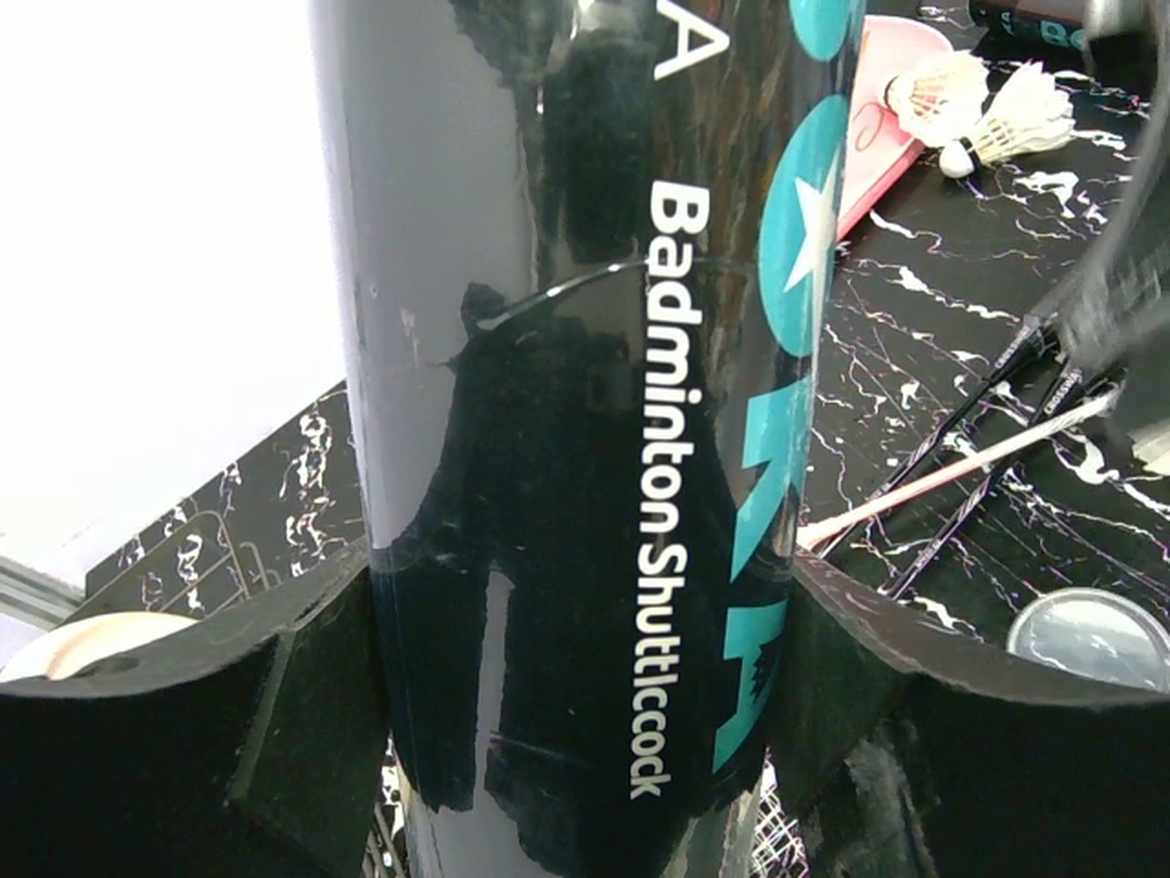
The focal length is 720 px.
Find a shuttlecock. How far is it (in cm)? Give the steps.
Location: (936, 99)
Edge pixels: (923, 62), (962, 134)
Size in pixels = √((962 − 923)² + (134 − 62)²) = 82 px
Physical size ≈ 6.4 cm
Depth = focal length × physical size / size in pixels = 720 × 6.4 / 82 = 56.2 cm
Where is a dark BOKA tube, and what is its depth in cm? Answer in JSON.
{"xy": [587, 191], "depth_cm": 6.8}
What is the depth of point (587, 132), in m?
0.066
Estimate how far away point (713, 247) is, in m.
0.072
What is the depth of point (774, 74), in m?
0.068
